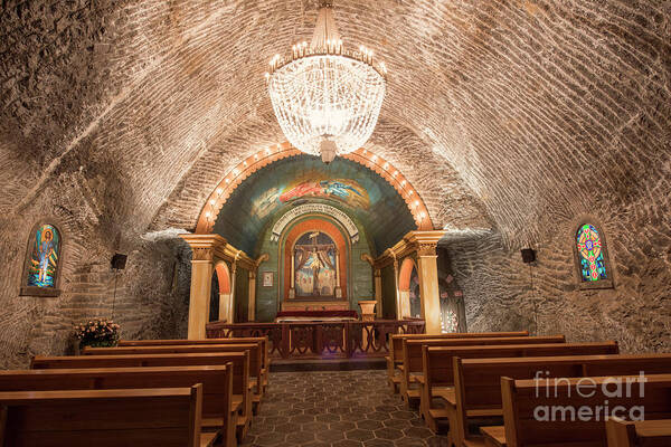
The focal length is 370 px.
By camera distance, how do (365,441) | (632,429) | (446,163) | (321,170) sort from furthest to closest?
(321,170) → (446,163) → (365,441) → (632,429)

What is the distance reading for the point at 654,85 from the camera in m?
4.48

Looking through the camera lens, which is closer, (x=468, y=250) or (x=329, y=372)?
(x=329, y=372)

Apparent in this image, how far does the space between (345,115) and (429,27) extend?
9.31 ft

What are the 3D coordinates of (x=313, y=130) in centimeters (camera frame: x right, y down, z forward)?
(-31, -134, 532)

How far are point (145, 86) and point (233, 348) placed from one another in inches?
181

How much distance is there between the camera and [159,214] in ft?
30.7

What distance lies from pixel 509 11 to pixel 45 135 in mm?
6919

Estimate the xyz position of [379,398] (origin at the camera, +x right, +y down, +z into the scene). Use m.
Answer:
(0.68, 2.69, 5.71)

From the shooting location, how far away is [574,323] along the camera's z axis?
7.07m

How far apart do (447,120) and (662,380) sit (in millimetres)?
7198

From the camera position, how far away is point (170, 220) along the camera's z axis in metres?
9.44

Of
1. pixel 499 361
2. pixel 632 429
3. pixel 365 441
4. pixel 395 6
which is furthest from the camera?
pixel 395 6

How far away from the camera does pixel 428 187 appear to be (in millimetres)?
10039

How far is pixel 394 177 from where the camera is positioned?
1027 cm

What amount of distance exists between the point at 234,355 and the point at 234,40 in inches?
225

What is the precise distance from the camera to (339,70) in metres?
5.16

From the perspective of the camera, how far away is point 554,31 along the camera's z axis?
5141mm

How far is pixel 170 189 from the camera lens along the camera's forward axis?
30.9 ft

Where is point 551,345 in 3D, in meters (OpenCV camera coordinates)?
(2.42, 1.37, 4.16)

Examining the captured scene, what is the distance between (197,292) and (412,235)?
573cm

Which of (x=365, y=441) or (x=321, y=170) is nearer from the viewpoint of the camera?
(x=365, y=441)

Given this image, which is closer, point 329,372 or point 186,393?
point 186,393
